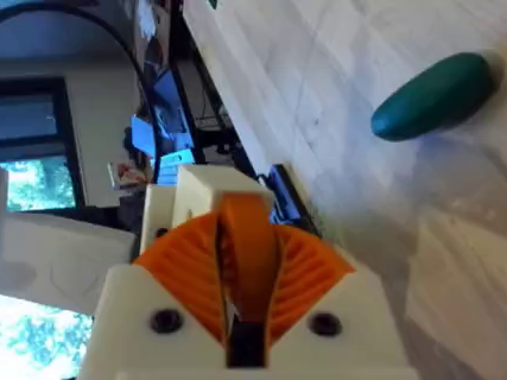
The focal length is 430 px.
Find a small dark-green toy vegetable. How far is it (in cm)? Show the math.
Location: (435, 96)
Edge pixels: (378, 137), (492, 65)
Size in the image = sqrt((492 - 378)^2 + (137 - 65)^2) = 135 px
True size: about 7.7 cm
Depth = focal length * true size / size in the image = 430 * 7.7 / 135 = 24.5 cm
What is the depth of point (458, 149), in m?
0.263
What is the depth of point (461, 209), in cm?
26.8
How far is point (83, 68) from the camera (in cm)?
421.0
